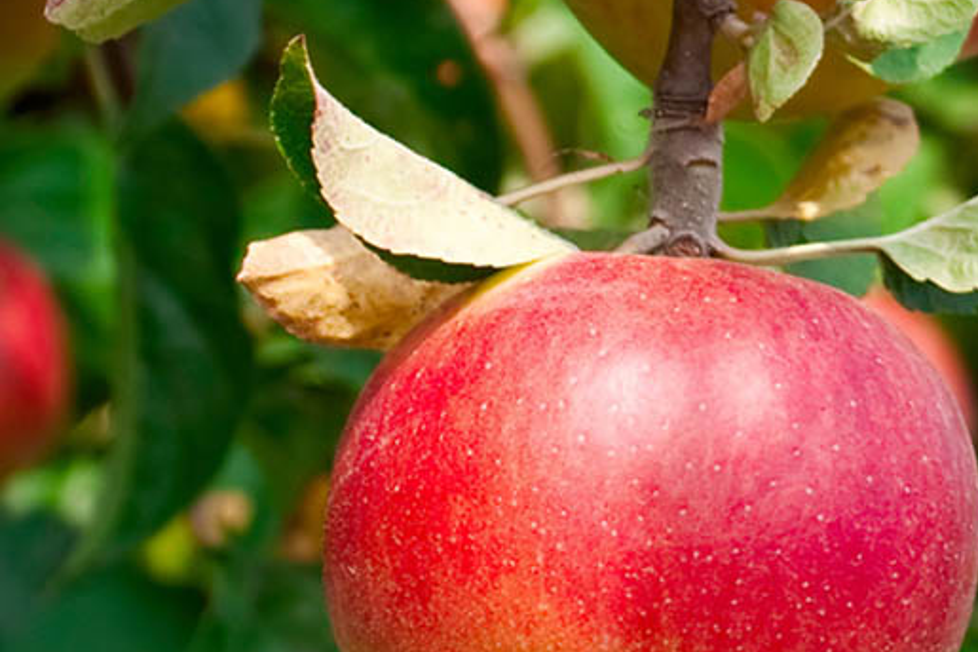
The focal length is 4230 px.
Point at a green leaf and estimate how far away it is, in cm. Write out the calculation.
Location: (171, 335)
Edge pixels: (149, 536), (185, 134)
Size in pixels = sqrt((185 - 149)^2 + (536 - 134)^2) = 404 px
Physical size ≈ 6.8 cm
Distance from the camera = focal length * physical size / size in pixels = 4230 * 6.8 / 404 = 71.2 cm
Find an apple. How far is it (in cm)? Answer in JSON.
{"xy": [654, 531], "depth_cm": 47.2}
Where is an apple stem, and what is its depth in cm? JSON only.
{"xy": [688, 92], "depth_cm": 51.5}
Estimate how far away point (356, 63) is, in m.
0.736
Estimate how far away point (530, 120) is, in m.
0.840
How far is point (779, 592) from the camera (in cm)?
47.5
